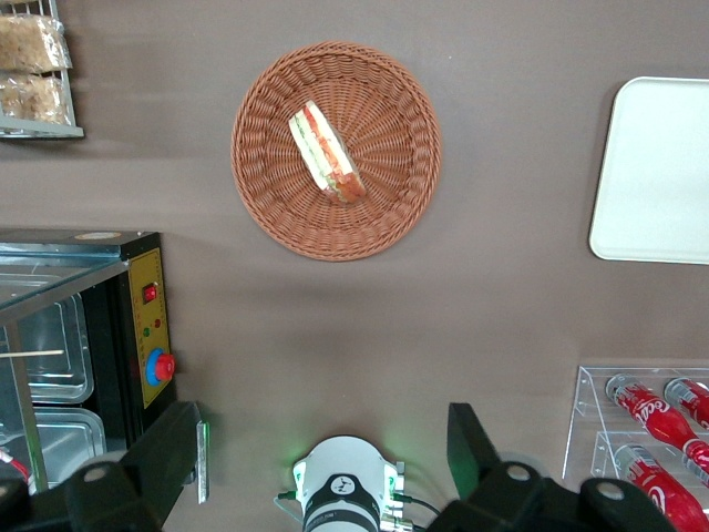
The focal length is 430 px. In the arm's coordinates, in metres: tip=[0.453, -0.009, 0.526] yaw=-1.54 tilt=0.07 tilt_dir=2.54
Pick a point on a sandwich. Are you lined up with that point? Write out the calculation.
Sandwich: pixel (326, 151)
Going straight down, the gripper lands at: (360, 234)
Error right in the picture ≈ -0.040 m
Error up in the picture ≈ 0.118 m
Picture right, in the arm's axes = (cos(yaw), sin(yaw)) = (cos(-1.54), sin(-1.54)) = (0.031, -1.000)
Picture up, in the arm's axes = (-sin(yaw), cos(yaw)) = (1.000, 0.031)
Move = error right · picture right + error up · picture up = -0.040 · (0.031, -1.000) + 0.118 · (1.000, 0.031) = (0.117, 0.044) m
Target = tip + move = (0.453, -0.009) + (0.117, 0.044) = (0.570, 0.035) m
Distance to move = √(0.117² + 0.044²) = 0.125 m
Lined up (within 0.02 m)? 0.125 ≥ 0.02, so no
